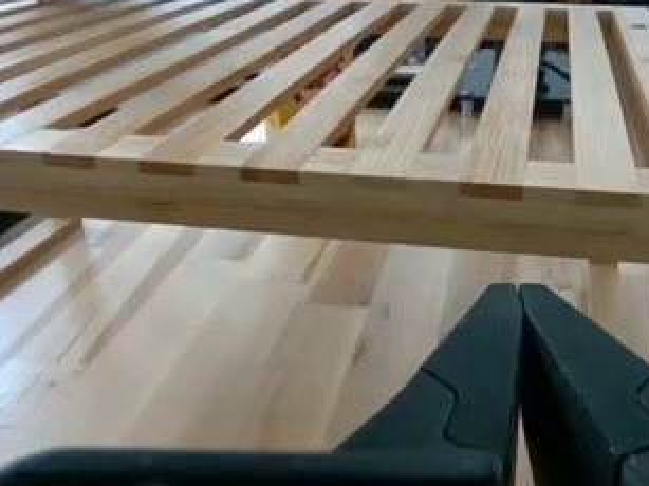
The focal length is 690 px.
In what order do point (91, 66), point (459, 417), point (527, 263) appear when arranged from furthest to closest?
point (527, 263) → point (91, 66) → point (459, 417)

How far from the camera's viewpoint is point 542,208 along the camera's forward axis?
0.500 ft

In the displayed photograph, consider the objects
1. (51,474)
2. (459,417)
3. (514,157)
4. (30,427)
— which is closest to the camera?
(51,474)

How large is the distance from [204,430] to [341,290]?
130mm

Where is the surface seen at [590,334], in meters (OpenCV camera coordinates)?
(0.033, 0.011, 0.081)

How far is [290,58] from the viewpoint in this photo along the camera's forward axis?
0.881ft

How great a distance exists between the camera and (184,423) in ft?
1.139

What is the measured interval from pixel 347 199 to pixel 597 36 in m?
0.183

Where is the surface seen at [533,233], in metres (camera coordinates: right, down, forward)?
(0.049, -0.002, 0.156)

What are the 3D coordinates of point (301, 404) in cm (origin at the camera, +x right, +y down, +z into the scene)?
(-0.9, 7.9, 34.9)

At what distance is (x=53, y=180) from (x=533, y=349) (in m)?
0.146

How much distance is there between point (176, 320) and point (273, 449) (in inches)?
4.94

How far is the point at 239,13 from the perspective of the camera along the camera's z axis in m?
0.374

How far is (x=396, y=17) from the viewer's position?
0.363 m

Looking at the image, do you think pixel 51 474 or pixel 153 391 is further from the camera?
pixel 153 391

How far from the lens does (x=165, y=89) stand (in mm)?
242

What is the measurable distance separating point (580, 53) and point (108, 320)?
12.03 inches

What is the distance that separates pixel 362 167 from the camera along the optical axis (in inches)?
6.55

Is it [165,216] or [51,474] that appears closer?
[51,474]

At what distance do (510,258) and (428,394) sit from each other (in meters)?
0.401

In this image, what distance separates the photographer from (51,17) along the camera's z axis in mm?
360

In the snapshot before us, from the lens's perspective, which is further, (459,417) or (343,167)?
(343,167)

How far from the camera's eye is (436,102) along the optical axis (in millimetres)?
211
